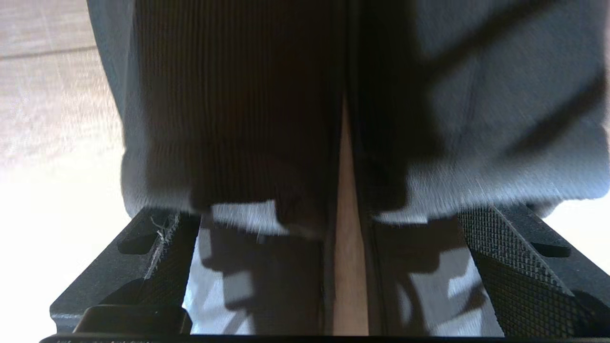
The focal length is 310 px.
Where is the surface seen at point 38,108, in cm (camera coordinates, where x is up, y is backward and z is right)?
(2.9, -14.3, -12.6)

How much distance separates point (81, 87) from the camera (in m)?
0.142

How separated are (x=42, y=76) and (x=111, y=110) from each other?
3.3 centimetres

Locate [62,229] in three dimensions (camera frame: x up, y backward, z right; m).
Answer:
(-0.030, -0.156, -0.126)

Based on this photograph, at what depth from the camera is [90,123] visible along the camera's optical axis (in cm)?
14.5

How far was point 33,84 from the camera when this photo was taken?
0.141 meters

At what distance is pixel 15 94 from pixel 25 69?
0.013 metres

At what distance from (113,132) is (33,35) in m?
0.052

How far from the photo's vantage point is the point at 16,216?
15.4cm

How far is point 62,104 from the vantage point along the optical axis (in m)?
0.143

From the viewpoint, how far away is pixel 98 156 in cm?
14.9

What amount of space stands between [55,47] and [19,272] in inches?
4.63

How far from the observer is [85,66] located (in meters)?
0.140

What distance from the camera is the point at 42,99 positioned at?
0.467ft

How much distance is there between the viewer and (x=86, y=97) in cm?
14.3

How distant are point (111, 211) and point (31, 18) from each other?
0.093 meters

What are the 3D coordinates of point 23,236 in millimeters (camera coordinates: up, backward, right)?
(-33, -156, -146)

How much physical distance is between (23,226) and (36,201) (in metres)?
0.016
